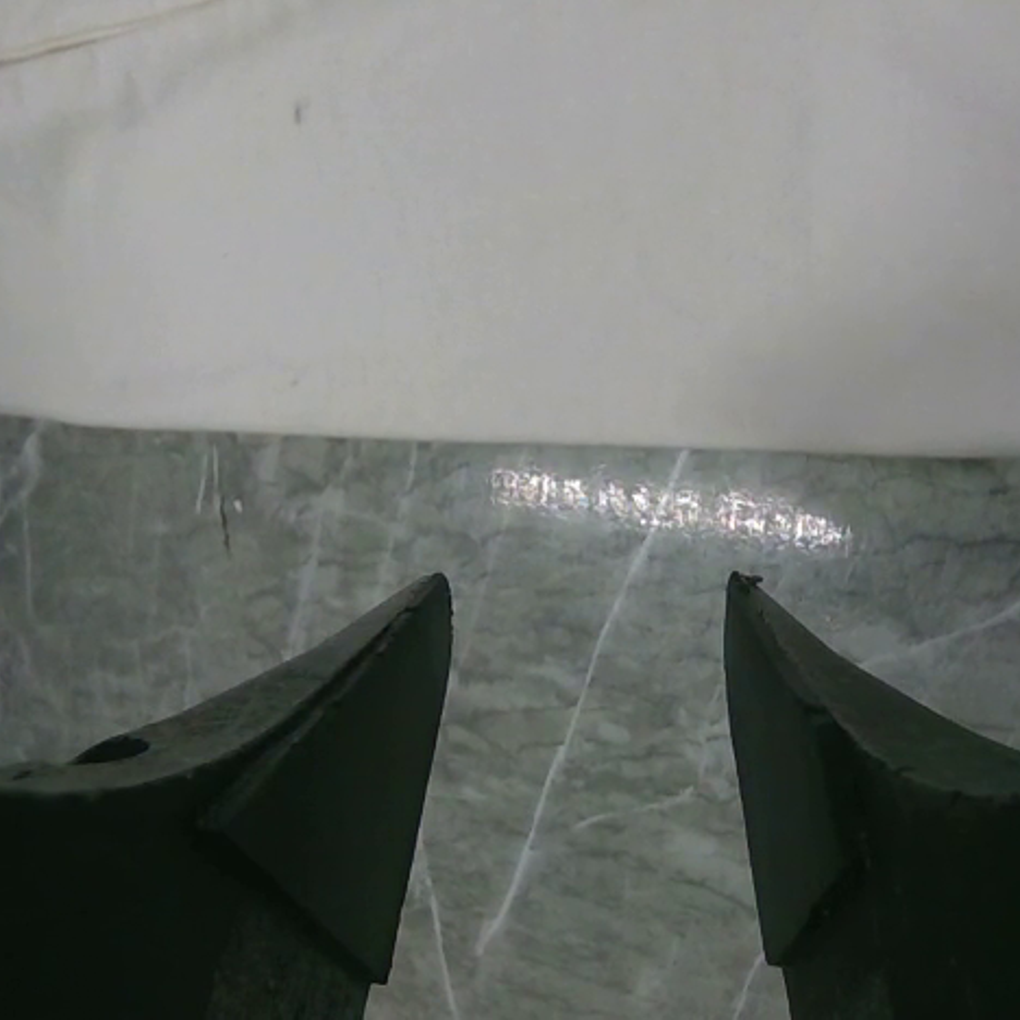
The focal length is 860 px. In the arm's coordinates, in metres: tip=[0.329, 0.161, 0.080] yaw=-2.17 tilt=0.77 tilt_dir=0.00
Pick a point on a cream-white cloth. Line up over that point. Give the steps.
Cream-white cloth: at (779, 212)
Going straight down, the gripper lands at: (729, 504)
Error right in the image ≈ 0.010 m
Error up in the image ≈ 0.066 m
Image right, in the arm's axes = (cos(yaw), sin(yaw)) = (cos(-2.17), sin(-2.17)) = (-0.564, -0.826)
Image up, in the arm's axes = (-sin(yaw), cos(yaw)) = (0.826, -0.564)
Move = error right × image right + error up × image up = 0.010 × (-0.564, -0.826) + 0.066 × (0.826, -0.564) = (0.049, -0.045) m
New position = tip + move = (0.329, 0.161) + (0.049, -0.045) = (0.378, 0.116) m
Length of the move = √(0.049² + (-0.045)²) = 0.067 m
Lined up already (within 0.02 m)? 0.067 ≥ 0.02, so no
